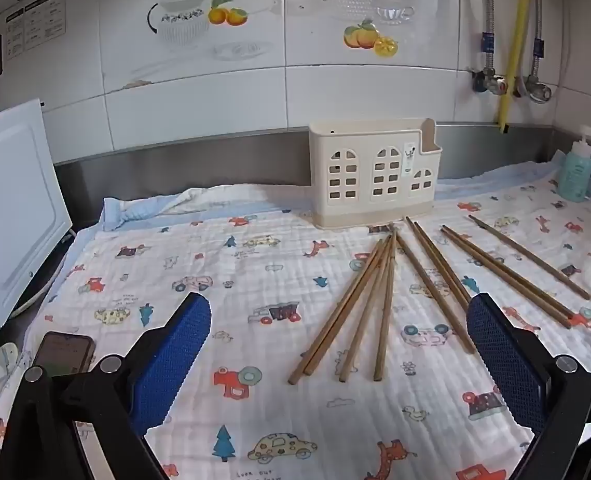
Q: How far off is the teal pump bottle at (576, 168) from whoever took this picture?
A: The z-distance from the camera to the teal pump bottle at (576, 168) is 0.44 metres.
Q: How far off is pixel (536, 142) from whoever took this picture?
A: The z-distance from the camera to pixel (536, 142) is 0.56 metres.
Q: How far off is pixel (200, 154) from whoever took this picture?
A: The z-distance from the camera to pixel (200, 154) is 0.51 metres.
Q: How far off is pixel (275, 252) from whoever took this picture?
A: The z-distance from the camera to pixel (275, 252) is 0.42 metres.
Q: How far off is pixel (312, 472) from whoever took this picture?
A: The z-distance from the camera to pixel (312, 472) is 0.19 metres.
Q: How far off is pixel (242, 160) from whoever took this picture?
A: The z-distance from the camera to pixel (242, 160) is 0.52 metres.
